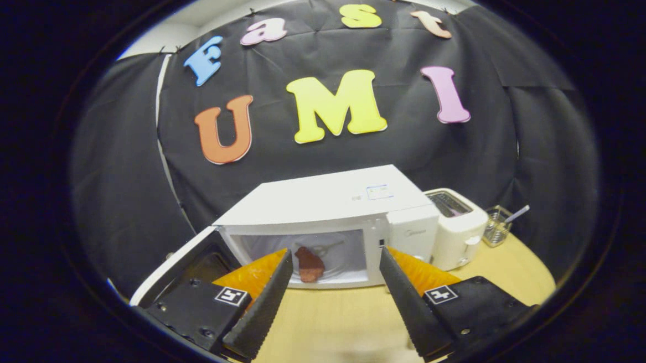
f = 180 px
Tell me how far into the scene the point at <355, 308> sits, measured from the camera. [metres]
0.282
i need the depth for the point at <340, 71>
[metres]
0.598
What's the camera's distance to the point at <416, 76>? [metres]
0.554
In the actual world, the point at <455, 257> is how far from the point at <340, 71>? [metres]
0.814
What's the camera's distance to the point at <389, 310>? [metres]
0.255
